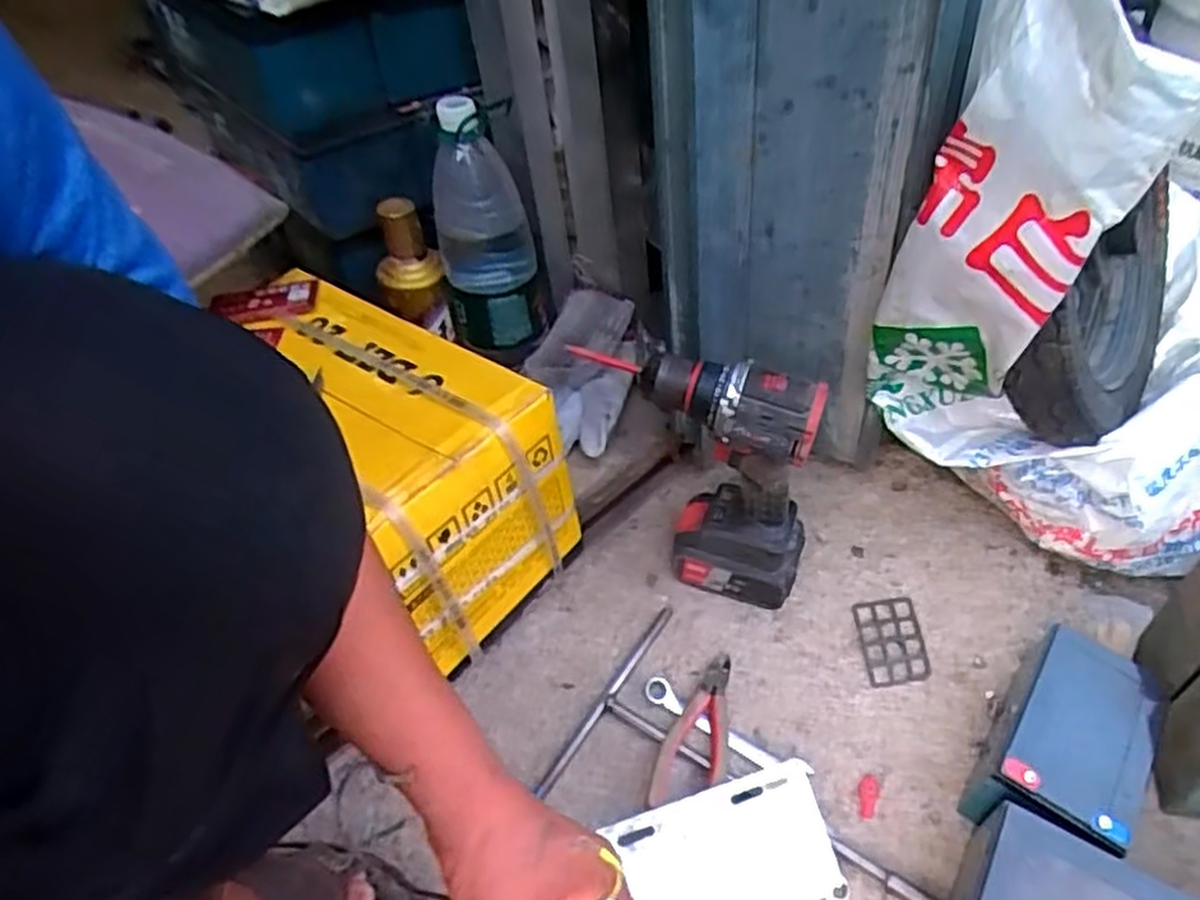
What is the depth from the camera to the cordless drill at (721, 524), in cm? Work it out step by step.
Edges: (701, 358), (701, 590)
Actual span parallel to the image plane ~ 19.6 cm
Span in the image = 590 - 358 = 232 px
Focal length ~ 800 px
Depth = focal length * actual span / span in the image = 800 * 19.6 / 232 = 67.6 cm
